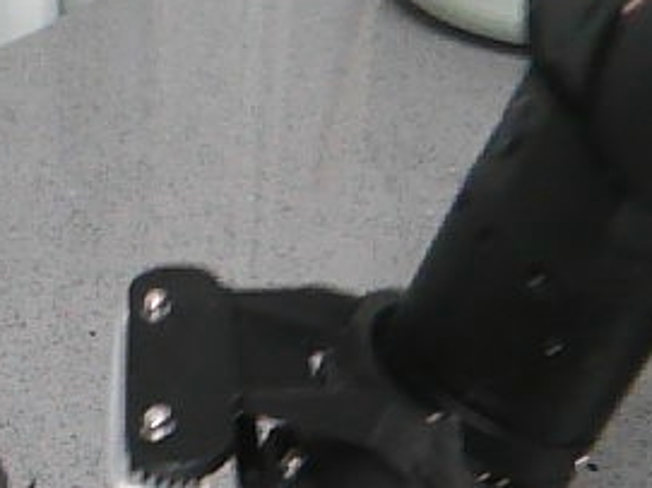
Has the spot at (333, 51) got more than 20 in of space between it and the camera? yes
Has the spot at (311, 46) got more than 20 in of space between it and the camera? yes
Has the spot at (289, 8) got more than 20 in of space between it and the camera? yes
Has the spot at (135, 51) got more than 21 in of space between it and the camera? yes
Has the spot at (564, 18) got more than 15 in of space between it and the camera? no
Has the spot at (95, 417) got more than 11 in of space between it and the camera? yes
